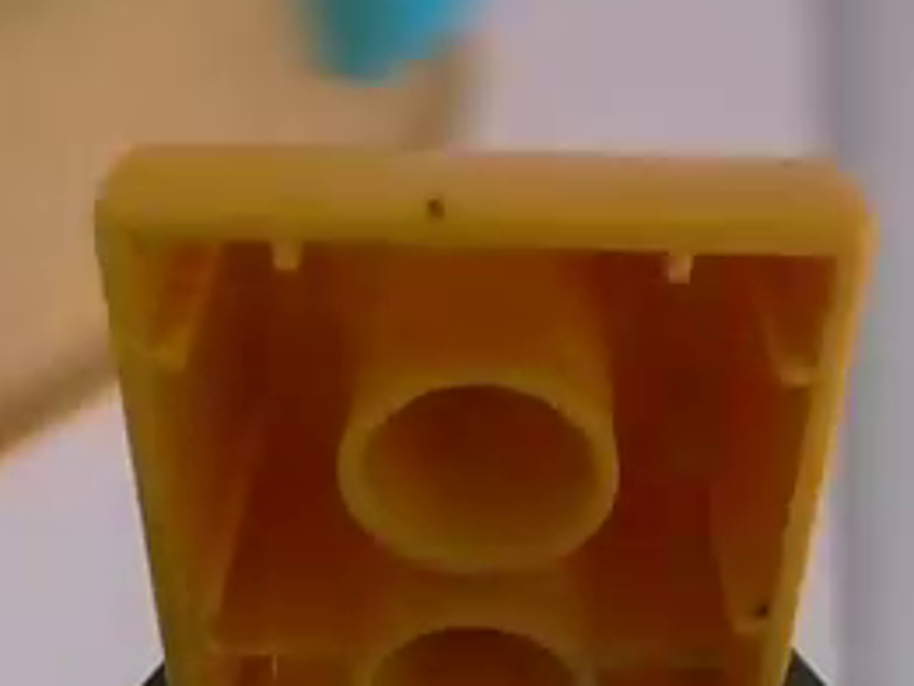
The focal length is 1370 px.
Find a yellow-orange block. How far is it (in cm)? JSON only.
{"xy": [485, 222], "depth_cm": 6.1}
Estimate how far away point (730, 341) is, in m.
0.073
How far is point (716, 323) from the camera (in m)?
0.073
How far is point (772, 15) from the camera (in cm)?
45.5
